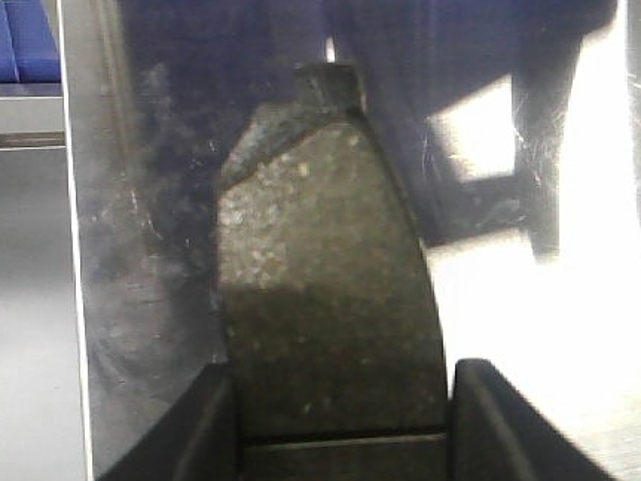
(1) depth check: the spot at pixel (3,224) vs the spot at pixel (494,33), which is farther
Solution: The spot at pixel (3,224)
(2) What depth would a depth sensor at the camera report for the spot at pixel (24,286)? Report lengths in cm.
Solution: 114.4 cm
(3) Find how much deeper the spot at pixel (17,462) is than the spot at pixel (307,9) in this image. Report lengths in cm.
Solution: 64.4 cm
